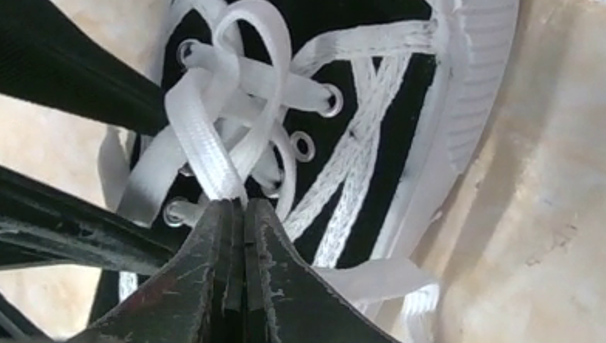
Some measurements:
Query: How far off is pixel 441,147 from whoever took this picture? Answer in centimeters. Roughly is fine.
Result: 18 centimeters
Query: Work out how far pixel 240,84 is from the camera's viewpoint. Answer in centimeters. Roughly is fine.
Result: 17 centimeters
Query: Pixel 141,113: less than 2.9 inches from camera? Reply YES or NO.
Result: NO
